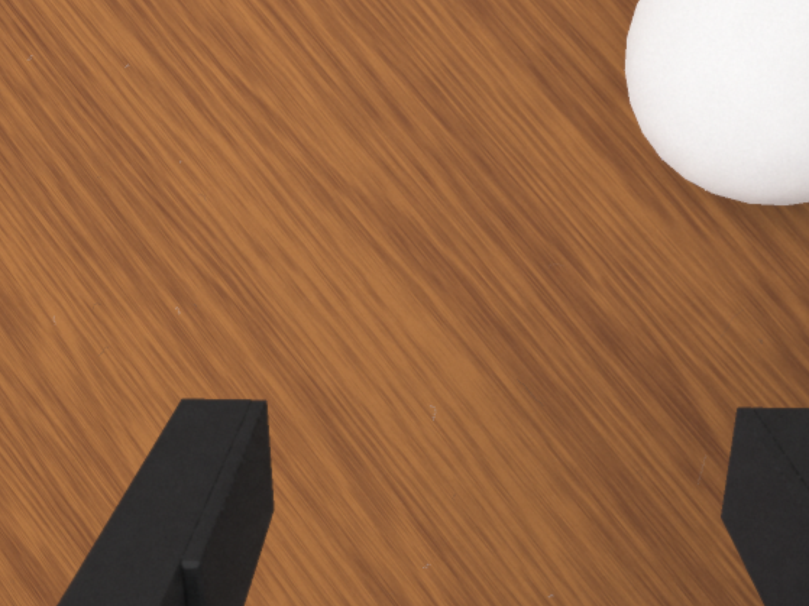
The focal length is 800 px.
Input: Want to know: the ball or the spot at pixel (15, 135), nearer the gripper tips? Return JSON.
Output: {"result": "ball"}
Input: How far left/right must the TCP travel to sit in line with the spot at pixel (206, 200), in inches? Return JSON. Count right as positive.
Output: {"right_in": -3.4}
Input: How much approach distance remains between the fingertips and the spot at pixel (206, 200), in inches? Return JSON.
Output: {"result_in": 5.7}
